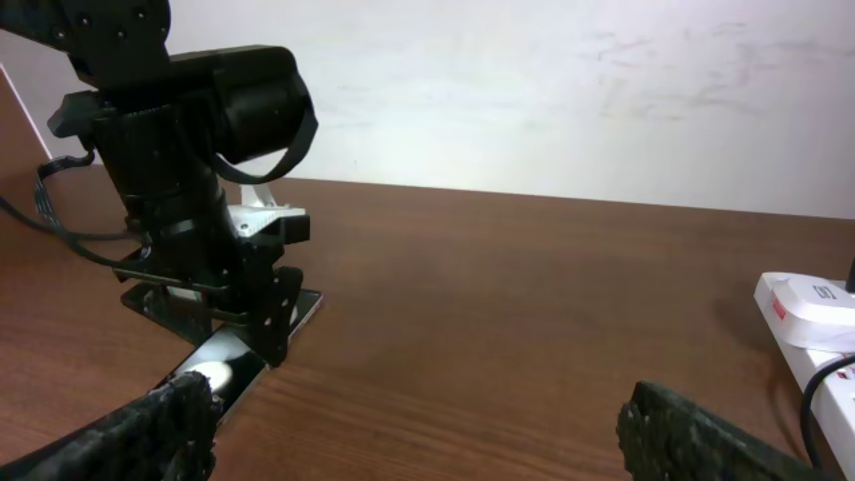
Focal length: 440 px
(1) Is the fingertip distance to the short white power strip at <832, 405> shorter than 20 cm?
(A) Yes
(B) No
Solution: B
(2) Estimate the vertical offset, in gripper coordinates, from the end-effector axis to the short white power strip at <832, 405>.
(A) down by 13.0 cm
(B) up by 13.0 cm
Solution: A
